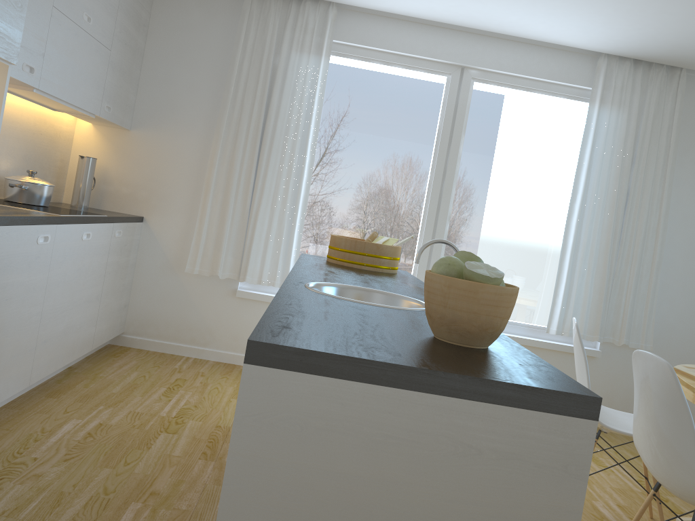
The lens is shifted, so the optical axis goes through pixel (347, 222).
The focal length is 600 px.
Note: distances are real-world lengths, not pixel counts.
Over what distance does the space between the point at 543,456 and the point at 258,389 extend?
49cm

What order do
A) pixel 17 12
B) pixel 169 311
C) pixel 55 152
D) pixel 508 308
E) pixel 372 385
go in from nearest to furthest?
1. pixel 372 385
2. pixel 508 308
3. pixel 17 12
4. pixel 55 152
5. pixel 169 311

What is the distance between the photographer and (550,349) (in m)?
4.49

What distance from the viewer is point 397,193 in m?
4.52

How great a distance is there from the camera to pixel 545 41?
4.35 m

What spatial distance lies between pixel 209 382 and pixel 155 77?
86.4 inches

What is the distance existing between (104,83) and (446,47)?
7.84ft

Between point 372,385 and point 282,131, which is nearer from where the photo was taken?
point 372,385

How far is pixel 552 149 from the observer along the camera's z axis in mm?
4568

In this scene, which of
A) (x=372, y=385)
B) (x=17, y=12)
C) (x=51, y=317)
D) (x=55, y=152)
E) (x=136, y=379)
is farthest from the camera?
(x=55, y=152)

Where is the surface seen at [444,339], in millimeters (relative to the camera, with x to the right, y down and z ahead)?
(207, 250, 1284)

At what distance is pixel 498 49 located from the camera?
14.6 feet

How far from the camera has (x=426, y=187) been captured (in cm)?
453

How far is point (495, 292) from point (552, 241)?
141 inches

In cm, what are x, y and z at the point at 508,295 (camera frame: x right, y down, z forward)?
(33, 15, 125)

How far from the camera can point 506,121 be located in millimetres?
4551

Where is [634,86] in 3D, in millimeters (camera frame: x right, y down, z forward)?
(2122, -1008, 4445)

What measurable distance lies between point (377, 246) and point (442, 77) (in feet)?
6.75

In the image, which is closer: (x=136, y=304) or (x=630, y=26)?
(x=630, y=26)

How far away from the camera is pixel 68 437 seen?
106 inches

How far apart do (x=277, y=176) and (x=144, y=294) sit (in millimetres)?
1292

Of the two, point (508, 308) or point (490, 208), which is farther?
point (490, 208)

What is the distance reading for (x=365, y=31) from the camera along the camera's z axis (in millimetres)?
4413
